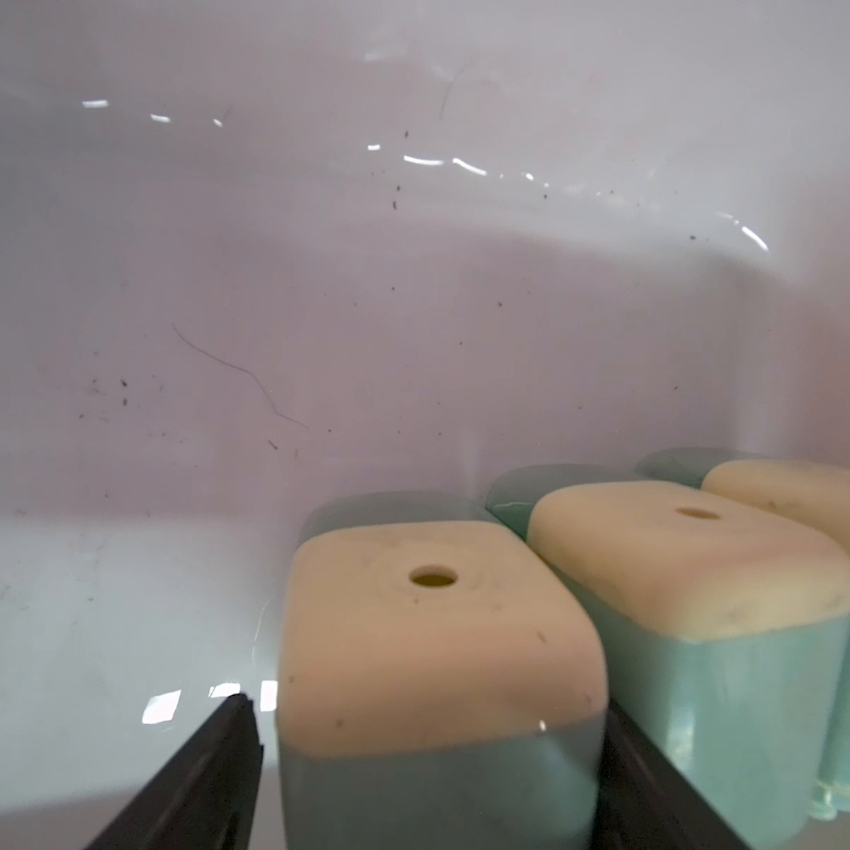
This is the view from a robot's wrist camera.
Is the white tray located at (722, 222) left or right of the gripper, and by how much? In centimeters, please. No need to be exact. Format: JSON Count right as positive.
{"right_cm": 10}

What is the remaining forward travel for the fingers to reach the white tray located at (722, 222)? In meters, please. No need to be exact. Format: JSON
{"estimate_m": 0.11}

